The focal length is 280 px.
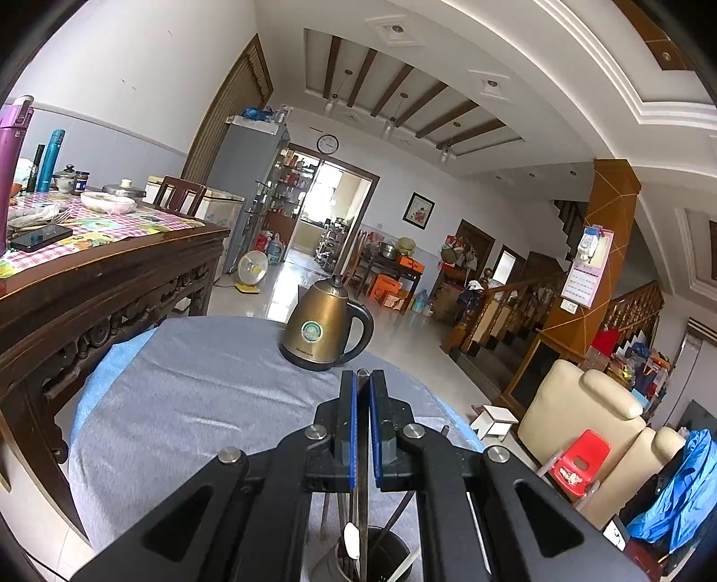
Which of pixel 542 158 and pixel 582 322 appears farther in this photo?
pixel 542 158

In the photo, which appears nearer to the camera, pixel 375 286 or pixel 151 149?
pixel 151 149

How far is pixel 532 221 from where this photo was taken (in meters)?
4.747

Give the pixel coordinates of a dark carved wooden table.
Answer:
[112,269]

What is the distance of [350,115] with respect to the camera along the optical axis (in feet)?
11.826

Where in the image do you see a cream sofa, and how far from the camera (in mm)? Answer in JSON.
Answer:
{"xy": [583, 412], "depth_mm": 1237}

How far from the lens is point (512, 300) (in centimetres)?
329.3

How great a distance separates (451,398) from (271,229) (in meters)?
3.770

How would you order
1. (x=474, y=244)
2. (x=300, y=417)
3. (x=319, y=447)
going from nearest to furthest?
(x=319, y=447)
(x=300, y=417)
(x=474, y=244)

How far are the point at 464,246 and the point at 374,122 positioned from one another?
2932mm

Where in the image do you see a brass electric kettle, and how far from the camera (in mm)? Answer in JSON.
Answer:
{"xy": [323, 331], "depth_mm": 648}

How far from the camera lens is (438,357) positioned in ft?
10.237

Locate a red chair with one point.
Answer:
(580,461)

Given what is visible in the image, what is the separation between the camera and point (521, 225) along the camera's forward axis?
5109 millimetres

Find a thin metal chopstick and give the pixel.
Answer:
[362,493]

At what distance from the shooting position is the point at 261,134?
242.1 cm

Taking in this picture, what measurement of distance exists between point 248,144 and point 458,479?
3.225 meters

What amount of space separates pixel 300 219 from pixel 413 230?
2.084m

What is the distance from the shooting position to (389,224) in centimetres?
479.3

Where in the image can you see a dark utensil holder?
[381,558]

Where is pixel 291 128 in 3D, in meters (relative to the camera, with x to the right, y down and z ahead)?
(-1.148, -3.092, 3.928)

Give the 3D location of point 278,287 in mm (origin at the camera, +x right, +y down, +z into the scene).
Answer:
(-936, -228, 3168)

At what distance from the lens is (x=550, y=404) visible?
1524 mm
